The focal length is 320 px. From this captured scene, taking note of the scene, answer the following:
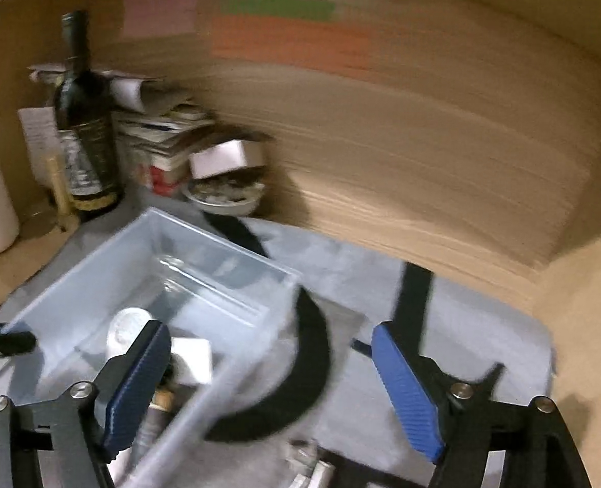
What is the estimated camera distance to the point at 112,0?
33.4 cm

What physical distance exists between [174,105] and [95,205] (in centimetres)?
17.6

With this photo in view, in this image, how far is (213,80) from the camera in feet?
1.27

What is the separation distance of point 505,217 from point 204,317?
38.2cm

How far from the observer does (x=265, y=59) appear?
0.35 metres

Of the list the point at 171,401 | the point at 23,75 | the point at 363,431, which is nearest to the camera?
the point at 171,401

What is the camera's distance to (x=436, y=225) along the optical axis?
39.8 cm

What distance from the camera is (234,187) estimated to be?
385 mm

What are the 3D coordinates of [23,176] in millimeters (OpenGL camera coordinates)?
(-439, 111, -352)

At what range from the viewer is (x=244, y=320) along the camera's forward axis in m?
0.29

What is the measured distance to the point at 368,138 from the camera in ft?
1.21

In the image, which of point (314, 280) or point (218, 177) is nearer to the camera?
point (314, 280)

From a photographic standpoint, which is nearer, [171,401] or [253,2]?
[171,401]

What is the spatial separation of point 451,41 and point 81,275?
0.43 metres

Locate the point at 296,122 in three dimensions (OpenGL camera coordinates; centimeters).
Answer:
(-0.3, 15.7, -38.8)

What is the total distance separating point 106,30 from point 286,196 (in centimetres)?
43.4

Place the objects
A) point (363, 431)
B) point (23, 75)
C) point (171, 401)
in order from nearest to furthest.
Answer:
1. point (171, 401)
2. point (363, 431)
3. point (23, 75)

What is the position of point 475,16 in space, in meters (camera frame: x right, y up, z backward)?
(0.197, 0.243, -0.235)

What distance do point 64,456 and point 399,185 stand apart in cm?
40.8

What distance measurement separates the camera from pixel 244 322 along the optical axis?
294 mm

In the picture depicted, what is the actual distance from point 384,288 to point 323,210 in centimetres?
15.1

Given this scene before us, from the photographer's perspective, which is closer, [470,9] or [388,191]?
[470,9]

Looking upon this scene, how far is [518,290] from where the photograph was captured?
1.286 ft
